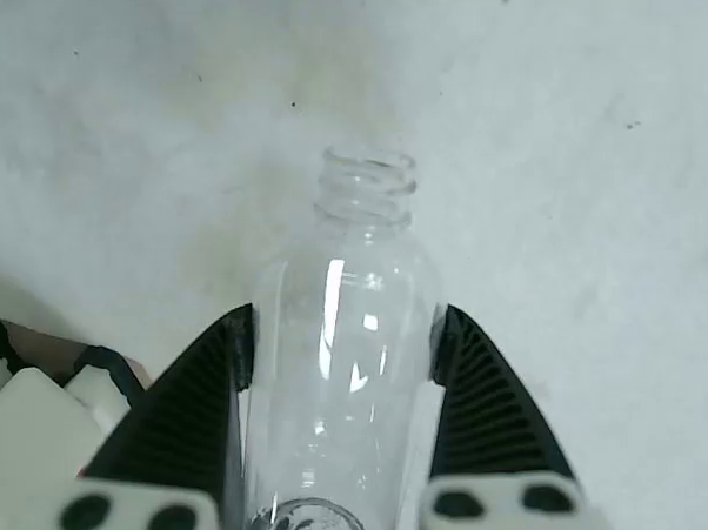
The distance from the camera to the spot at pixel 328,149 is 16.0 cm.
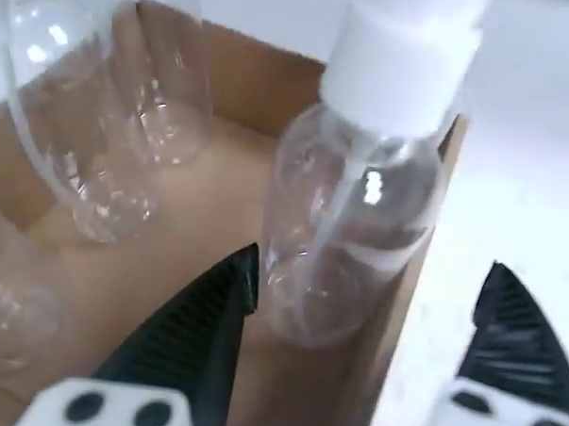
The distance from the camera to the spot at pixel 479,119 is 25.2 cm.
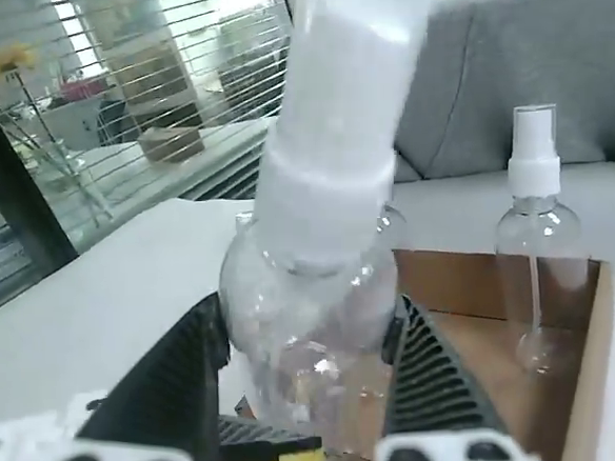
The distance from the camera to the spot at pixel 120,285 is 56.7 cm.
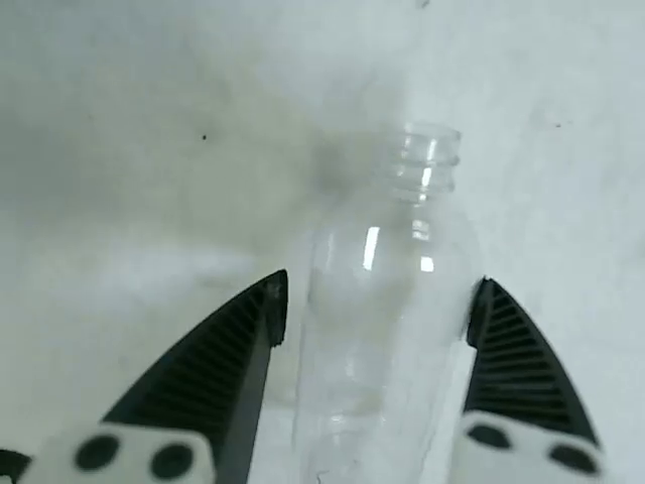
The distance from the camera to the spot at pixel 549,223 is 13.3 cm.
